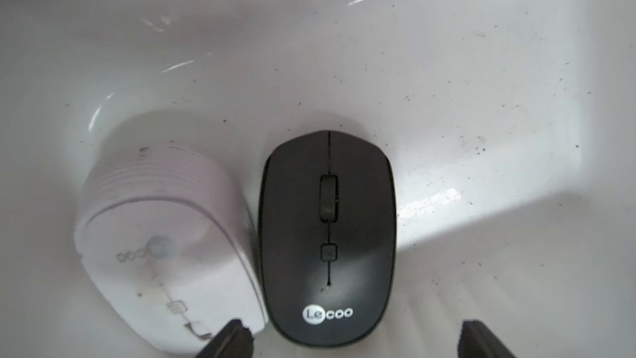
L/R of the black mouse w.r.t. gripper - left
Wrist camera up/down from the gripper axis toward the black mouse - up
